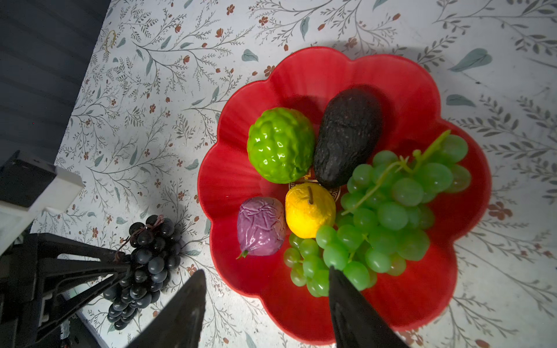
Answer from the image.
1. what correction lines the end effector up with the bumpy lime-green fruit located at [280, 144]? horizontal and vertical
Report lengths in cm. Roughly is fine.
1 centimetre to the right / 3 centimetres up
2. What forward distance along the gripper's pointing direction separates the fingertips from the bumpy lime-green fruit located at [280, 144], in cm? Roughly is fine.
11 centimetres
